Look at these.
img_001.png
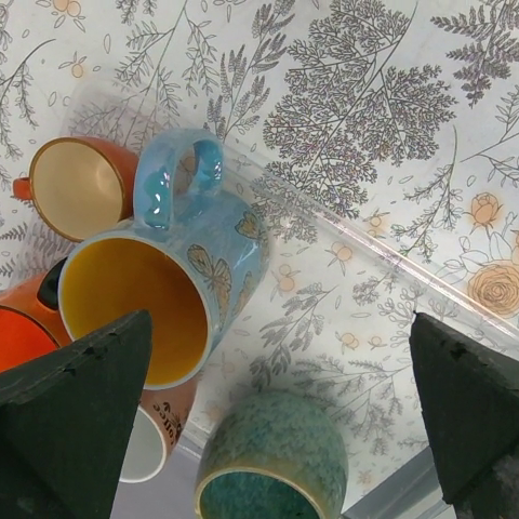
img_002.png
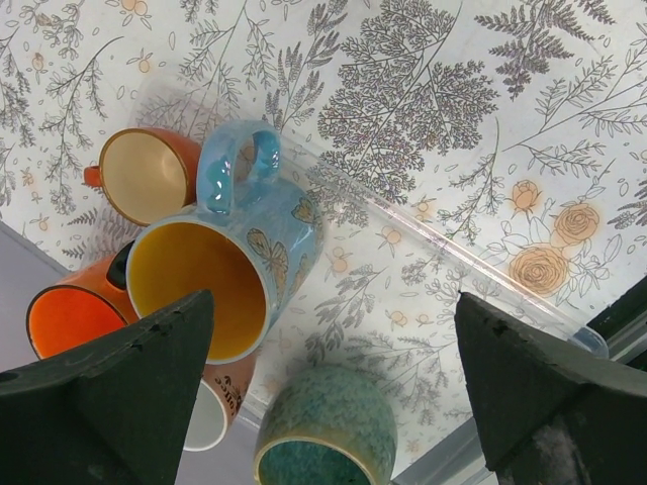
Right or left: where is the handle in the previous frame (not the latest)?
Left
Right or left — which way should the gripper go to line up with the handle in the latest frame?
Left
